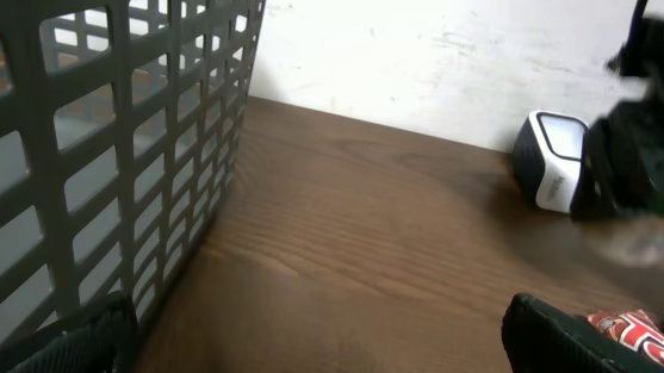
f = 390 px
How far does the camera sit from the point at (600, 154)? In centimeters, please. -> Around 25.6 centimeters.
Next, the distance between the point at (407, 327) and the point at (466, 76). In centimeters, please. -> Approximately 39.7 centimeters.
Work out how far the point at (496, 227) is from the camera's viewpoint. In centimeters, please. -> The point at (496, 227) sits about 44.1 centimeters away.
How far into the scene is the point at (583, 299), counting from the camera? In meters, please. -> Around 0.370 meters.
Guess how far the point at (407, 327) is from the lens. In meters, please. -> About 0.306 meters.
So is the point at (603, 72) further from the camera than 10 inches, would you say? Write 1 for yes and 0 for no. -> 1
